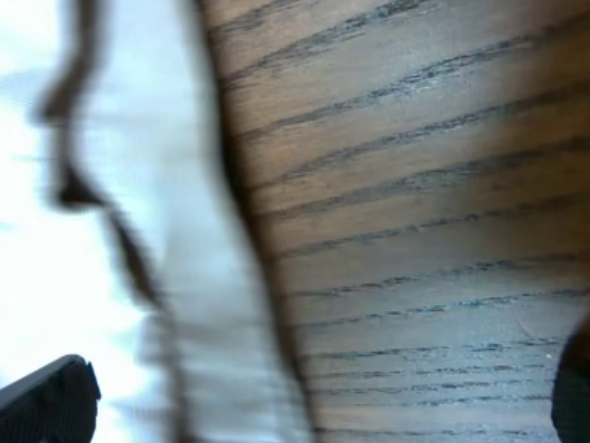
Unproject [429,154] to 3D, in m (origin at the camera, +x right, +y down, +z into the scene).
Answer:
(0.024, -0.012, 0.088)

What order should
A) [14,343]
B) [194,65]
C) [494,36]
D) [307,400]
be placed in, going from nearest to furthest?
[494,36] < [194,65] < [307,400] < [14,343]

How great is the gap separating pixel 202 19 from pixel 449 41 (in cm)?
4.6

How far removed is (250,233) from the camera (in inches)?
4.31

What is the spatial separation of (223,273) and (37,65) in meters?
0.063

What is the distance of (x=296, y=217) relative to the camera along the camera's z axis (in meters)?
0.104

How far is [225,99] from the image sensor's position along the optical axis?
9.9 centimetres

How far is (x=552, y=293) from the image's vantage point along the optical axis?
90 mm

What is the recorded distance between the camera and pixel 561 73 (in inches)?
2.97

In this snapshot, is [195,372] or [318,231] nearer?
[318,231]

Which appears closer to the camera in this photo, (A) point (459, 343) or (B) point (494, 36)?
(B) point (494, 36)

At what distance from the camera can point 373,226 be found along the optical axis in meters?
0.098

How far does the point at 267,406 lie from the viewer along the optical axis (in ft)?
0.421

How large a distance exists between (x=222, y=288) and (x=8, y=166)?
2.58 inches

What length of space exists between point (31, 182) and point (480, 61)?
0.367ft

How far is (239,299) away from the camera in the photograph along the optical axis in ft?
0.387

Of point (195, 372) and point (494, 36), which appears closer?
point (494, 36)

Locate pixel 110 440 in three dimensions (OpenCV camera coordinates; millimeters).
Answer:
(-56, 67, 160)

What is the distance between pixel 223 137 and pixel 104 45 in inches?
1.26

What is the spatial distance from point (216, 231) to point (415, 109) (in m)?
0.052

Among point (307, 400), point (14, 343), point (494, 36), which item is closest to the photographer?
point (494, 36)

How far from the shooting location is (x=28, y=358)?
0.547 feet

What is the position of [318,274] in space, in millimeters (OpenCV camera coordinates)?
(5, 11, 107)
